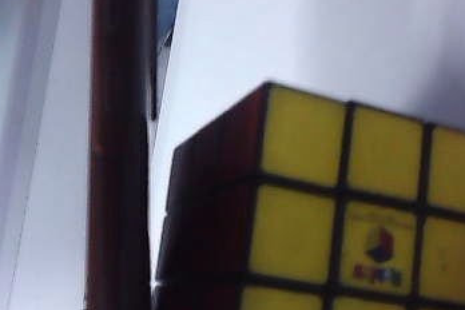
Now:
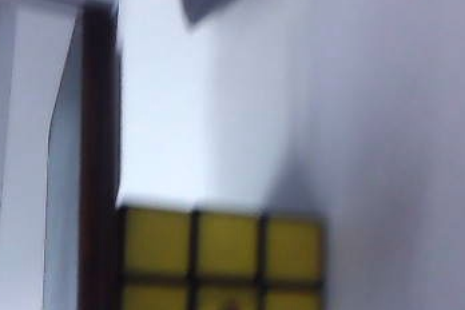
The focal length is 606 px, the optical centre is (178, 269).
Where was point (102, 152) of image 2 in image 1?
moved
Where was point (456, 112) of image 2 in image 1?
out of view
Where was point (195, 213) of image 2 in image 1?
[352, 105]
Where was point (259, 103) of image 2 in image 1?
[392, 14]
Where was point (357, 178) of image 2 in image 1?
out of view
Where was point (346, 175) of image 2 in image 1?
out of view
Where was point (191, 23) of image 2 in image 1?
out of view
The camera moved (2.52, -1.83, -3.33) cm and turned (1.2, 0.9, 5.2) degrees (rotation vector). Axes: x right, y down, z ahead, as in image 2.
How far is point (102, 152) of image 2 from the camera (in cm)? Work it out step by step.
In image 1: it moved, so can't triangulate
Depth ~ 14.1 cm
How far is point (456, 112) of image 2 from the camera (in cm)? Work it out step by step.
In image 1: out of view, so can't triangulate
Depth ~ 12.7 cm
